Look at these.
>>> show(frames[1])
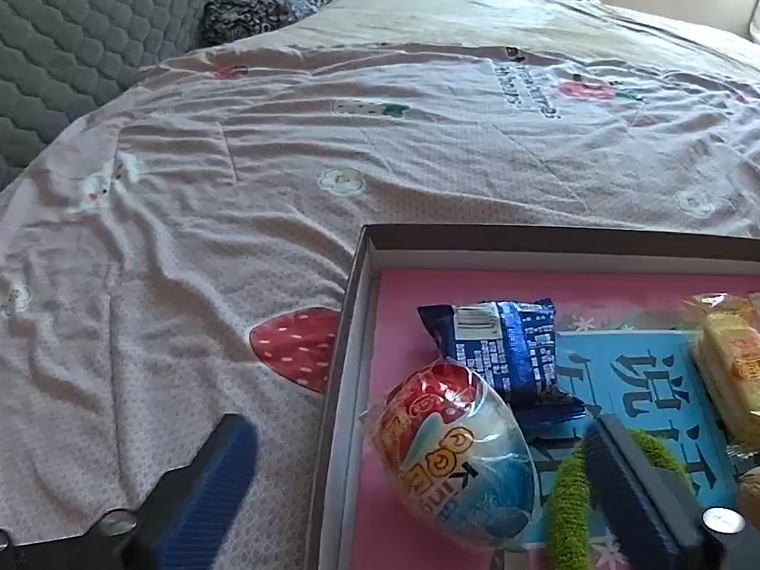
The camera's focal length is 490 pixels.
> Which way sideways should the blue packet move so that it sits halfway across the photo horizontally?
Left
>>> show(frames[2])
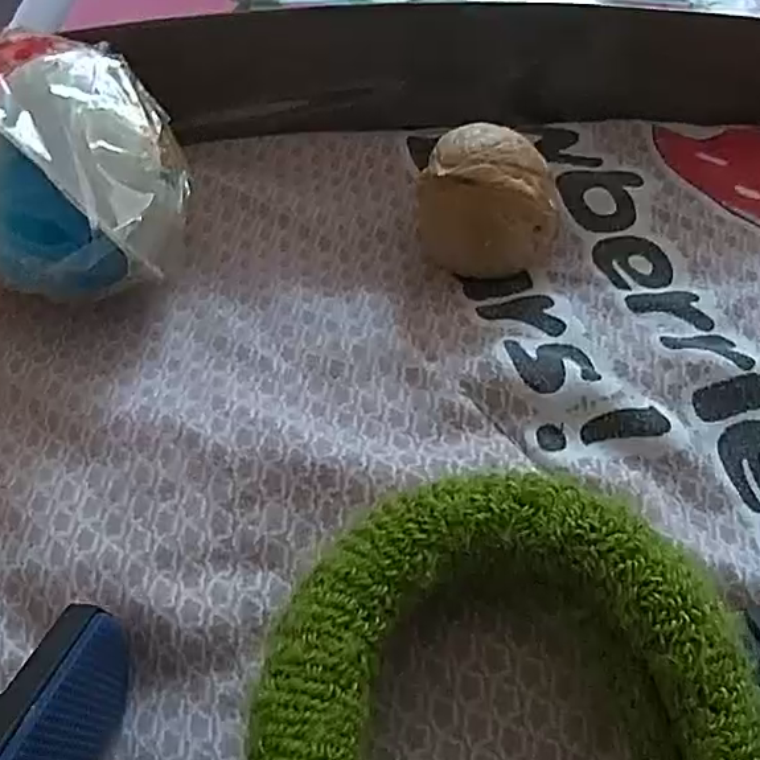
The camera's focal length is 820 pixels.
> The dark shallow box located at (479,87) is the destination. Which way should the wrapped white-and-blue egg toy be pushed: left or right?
Right
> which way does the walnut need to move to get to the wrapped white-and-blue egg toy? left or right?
Left
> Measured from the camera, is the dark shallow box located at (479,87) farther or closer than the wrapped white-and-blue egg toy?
Farther
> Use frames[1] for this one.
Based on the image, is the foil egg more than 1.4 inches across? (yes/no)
Yes
